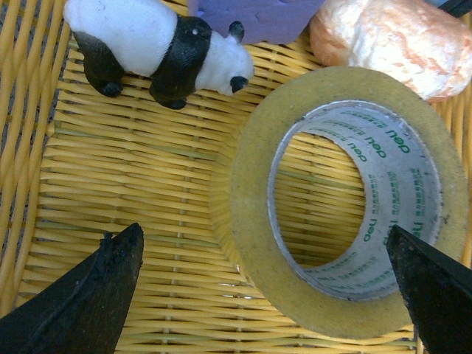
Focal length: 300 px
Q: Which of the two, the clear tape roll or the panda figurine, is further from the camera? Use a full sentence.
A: Between the clear tape roll and the panda figurine, the more distant from the lens is the clear tape roll.
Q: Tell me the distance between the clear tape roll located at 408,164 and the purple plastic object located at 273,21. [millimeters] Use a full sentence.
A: The actual distance between the clear tape roll located at 408,164 and the purple plastic object located at 273,21 is close to 94 mm.
